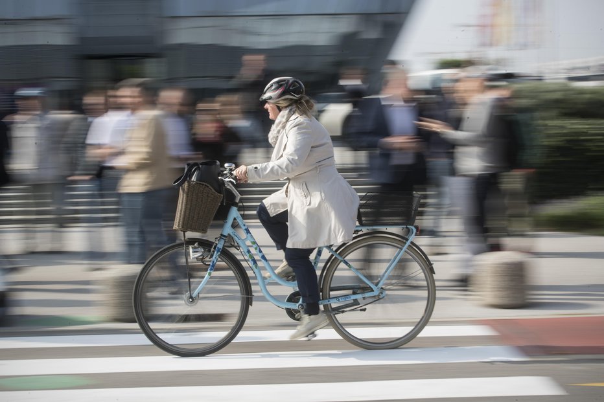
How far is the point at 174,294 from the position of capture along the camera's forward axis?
4832 mm

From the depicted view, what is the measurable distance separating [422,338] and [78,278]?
389 centimetres

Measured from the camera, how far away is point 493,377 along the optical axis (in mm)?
4422

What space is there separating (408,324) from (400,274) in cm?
35

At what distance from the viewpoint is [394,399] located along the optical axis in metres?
4.09

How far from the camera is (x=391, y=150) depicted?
6.46 meters

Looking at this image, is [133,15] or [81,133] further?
[133,15]

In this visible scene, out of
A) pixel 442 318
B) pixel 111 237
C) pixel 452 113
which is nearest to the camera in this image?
pixel 442 318

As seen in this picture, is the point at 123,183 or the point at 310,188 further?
the point at 123,183

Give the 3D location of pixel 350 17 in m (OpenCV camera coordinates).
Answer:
(1.04, -3.95, 16.31)

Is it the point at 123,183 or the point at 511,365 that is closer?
the point at 511,365

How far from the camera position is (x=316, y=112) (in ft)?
15.9

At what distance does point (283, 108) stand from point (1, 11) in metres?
13.8

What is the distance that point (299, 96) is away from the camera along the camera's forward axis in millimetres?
4637

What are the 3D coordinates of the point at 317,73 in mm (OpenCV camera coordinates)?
(323, -2707, 16047)

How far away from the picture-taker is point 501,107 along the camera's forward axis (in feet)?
21.5

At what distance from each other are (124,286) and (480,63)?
169 inches

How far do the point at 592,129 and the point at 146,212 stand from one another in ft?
24.3

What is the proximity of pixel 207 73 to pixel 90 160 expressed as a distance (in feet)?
26.3

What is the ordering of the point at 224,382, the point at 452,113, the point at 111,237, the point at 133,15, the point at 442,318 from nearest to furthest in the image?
1. the point at 224,382
2. the point at 442,318
3. the point at 452,113
4. the point at 111,237
5. the point at 133,15

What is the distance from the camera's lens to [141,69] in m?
16.0

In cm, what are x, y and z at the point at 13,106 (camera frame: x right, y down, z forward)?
(-356, -117, 936)

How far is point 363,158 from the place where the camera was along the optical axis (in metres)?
12.5
